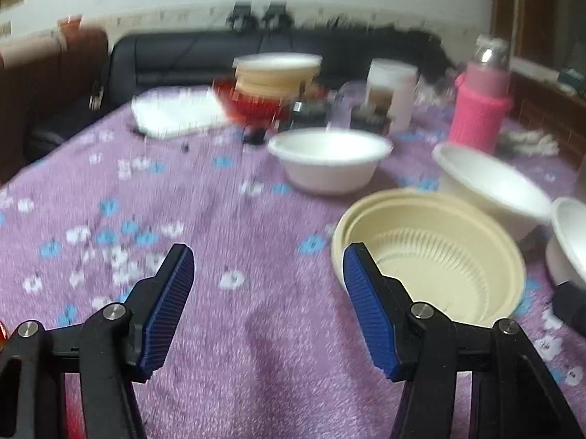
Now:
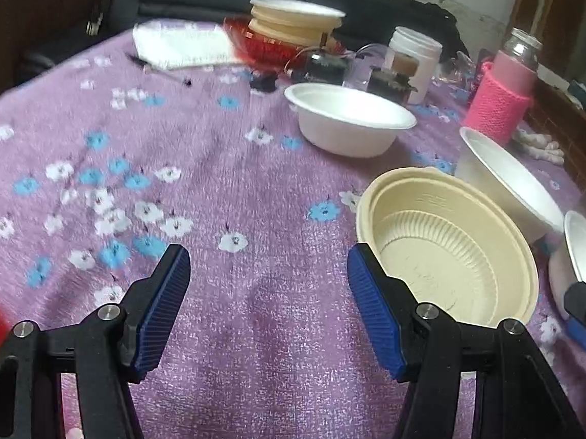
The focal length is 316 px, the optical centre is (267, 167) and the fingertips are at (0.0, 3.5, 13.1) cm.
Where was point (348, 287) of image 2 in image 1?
[336, 306]
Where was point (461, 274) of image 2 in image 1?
[450, 282]
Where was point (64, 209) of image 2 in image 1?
[85, 266]
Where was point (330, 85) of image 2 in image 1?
[313, 128]
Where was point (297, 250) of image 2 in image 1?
[289, 281]
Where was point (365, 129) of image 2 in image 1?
[345, 165]
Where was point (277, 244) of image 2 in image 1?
[271, 278]
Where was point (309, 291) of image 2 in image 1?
[301, 314]
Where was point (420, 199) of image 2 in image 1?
[403, 219]
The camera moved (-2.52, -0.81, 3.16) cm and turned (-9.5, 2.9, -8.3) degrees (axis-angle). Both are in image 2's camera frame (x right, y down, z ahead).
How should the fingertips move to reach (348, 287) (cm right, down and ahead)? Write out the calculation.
In image 1: (336, 306)
Lens distortion: large, but it mostly cancels out here
With the camera's turn undone = (336, 306) rotated by (9.5, -2.9, 8.3) degrees = (300, 253)
Shift in x = 300 − 348 = -48 px
Pixels from centre = 300 − 267 = 33 px
Depth = (focal length × move right − pixels from centre × move ahead) ÷ shift = (316 × (-2.52) − 33 × 3.16) ÷ (-48) = (-796.32 − 104.28) ÷ (-48) = -900.6 ÷ (-48) = 18.8 cm
Right of the camera ≈ 5.2 cm
Down from the camera ≈ 7.7 cm
From the fingertips = (right, down, depth) − fingertips = (5.2, 7.7, 18.8) − (0.0, 3.5, 13.1) = (5.2, 4.2, 5.7) cm
Between the fingers? no
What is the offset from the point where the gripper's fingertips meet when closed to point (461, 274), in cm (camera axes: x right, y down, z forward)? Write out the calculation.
In image 1: (450, 282)
Lens distortion: too large to triangulate
Depth ≈ 20.2 cm
Right of the camera ≈ 15.2 cm
Down from the camera ≈ 8.4 cm
From the fingertips = (right, down, depth) − fingertips = (15.2, 8.4, 20.2) − (0.0, 3.5, 13.1) = (15.2, 4.9, 7.1) cm
Between the fingers? no
